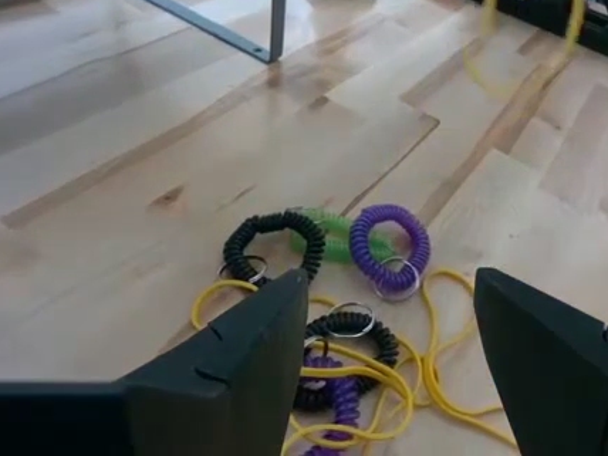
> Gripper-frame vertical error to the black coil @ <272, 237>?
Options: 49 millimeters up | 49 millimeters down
49 millimeters down
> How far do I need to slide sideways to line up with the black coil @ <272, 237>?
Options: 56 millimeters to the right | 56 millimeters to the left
56 millimeters to the left
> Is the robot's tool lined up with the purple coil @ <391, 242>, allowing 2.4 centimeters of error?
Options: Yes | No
No
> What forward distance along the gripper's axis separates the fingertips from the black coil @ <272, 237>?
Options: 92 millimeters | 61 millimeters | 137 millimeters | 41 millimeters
137 millimeters
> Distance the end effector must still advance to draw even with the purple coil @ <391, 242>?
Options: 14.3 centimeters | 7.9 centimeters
14.3 centimeters
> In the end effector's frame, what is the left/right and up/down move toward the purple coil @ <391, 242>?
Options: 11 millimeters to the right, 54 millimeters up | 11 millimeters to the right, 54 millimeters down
11 millimeters to the right, 54 millimeters down
